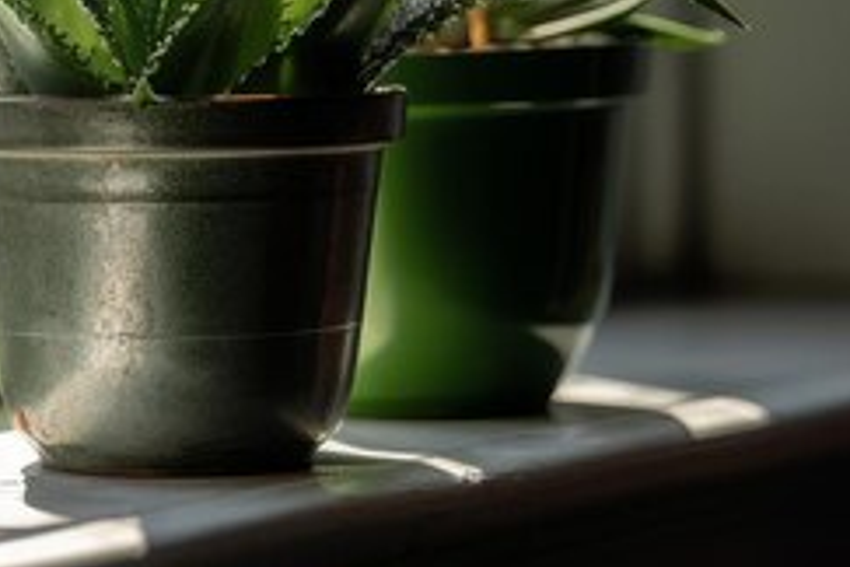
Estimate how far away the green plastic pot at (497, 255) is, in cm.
110.7
